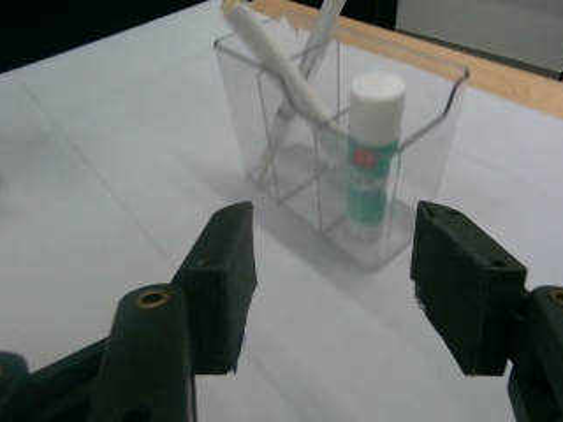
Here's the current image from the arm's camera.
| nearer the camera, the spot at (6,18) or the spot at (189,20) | The spot at (189,20) |
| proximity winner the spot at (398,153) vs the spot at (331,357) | The spot at (398,153) |
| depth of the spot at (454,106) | 17 cm |
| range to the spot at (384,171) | 17 cm |
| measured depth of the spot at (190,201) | 28 cm |
